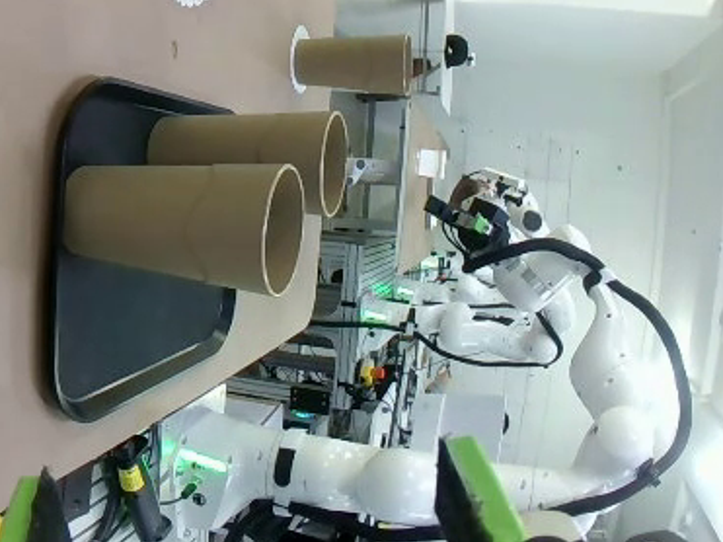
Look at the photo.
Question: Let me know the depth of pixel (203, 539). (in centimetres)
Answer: 121.2 cm or so.

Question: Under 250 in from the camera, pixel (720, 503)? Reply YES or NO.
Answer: YES

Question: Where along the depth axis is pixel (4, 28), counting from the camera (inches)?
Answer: Maybe 14.7 in.

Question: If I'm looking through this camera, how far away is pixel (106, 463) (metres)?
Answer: It's 0.834 m away.

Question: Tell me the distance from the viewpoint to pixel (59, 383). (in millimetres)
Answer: Roughly 468 mm.

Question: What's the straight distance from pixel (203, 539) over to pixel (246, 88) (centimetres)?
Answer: They're about 83.5 cm apart.

